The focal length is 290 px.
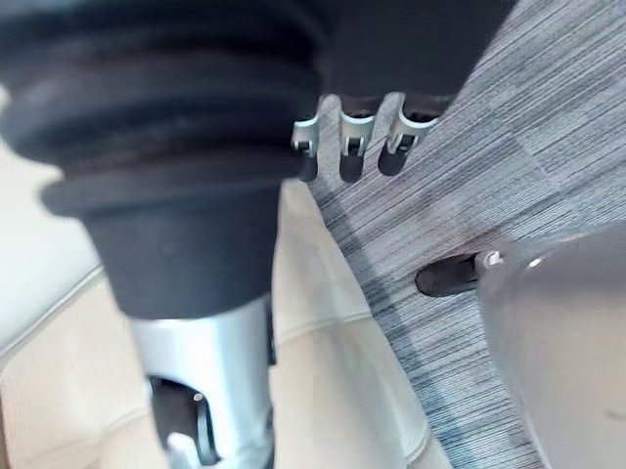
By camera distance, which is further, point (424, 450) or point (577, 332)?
point (424, 450)

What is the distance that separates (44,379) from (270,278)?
54.2cm

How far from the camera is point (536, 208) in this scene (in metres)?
0.510

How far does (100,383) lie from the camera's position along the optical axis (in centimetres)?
35.5

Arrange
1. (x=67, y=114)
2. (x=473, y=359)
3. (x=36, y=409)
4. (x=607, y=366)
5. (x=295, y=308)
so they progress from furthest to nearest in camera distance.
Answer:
1. (x=473, y=359)
2. (x=36, y=409)
3. (x=295, y=308)
4. (x=607, y=366)
5. (x=67, y=114)

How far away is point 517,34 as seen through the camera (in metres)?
0.558

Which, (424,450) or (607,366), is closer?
(607,366)

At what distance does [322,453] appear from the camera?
251mm

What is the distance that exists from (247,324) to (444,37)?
0.074 m

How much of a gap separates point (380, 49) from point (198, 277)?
60 millimetres

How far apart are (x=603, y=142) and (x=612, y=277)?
0.499 meters

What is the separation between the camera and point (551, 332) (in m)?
0.172

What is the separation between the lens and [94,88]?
40 millimetres

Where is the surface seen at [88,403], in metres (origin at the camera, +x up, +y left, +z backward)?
(-0.195, 0.267, -0.361)

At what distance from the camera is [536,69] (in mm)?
537

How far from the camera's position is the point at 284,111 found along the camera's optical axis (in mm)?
54

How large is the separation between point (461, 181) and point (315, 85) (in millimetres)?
599

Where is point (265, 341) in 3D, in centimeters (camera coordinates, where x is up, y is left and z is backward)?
(-2.1, 0.9, -6.4)

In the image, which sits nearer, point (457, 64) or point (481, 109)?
point (457, 64)

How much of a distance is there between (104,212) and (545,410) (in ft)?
0.761

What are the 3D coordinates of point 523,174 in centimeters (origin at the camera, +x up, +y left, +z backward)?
(12.7, -39.3, -52.5)

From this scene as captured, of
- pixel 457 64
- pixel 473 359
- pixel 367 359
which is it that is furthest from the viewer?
pixel 473 359

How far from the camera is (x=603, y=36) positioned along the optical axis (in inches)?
19.49
